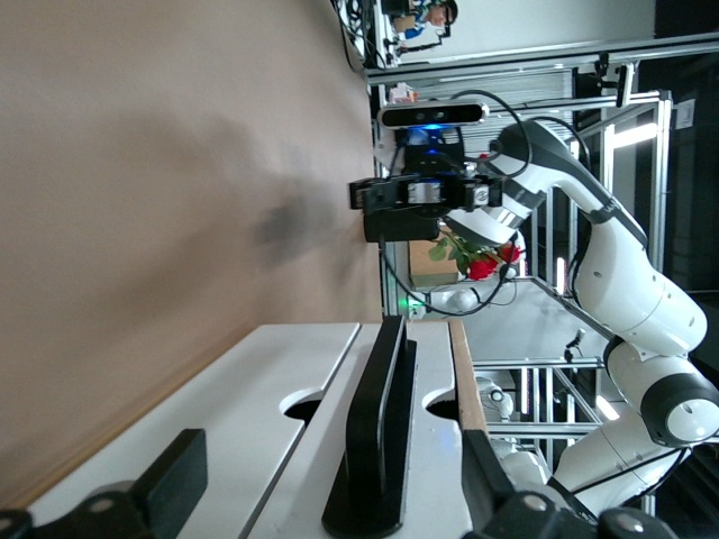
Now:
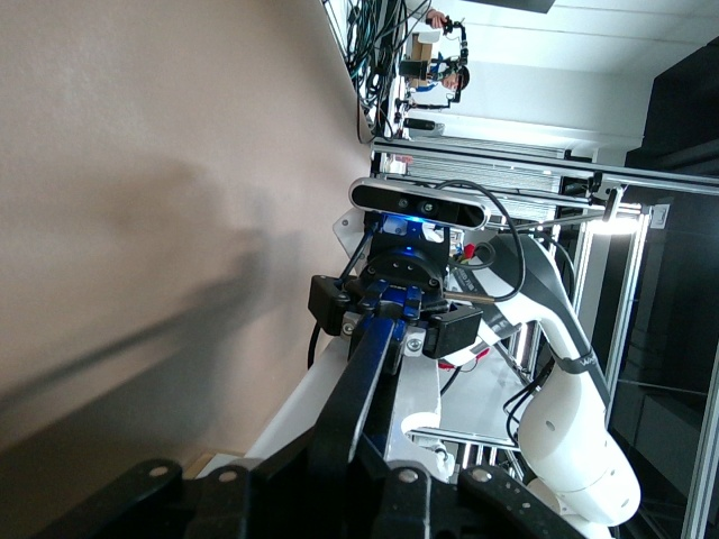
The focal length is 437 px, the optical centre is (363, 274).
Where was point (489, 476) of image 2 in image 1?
on the gripper
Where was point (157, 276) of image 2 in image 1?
[166, 125]
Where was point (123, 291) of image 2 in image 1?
[134, 125]
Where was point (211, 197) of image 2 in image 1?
[205, 65]
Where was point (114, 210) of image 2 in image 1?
[107, 37]
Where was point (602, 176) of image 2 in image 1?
[609, 57]
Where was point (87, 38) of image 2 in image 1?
out of view
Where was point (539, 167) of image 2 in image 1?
[541, 63]
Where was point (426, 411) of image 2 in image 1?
moved
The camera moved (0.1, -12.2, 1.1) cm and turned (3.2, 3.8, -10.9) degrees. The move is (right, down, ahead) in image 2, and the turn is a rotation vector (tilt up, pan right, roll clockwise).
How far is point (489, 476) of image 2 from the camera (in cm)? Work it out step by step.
Match in image 1: it moves with the camera, so can't triangulate
Depth: about 11.2 cm
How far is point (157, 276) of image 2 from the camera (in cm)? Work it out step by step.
Match in image 1: (166, 125)
Lens distortion: small
With the camera's turn undone = (166, 125) rotated by (-3.2, -3.8, 10.9) degrees = (165, 110)
Disparity in y = 110 - 276 = -166 px
Pixels from centre = 110 - 274 = -164 px
Depth = (focal length * move down - pixels from centre * move ahead) / disparity = (437 * (-12.2) - (-164) * 1.1) / (-166) = (-5331.4 - (-180.4)) / (-166) = -5151 / (-166) = 31.0 cm
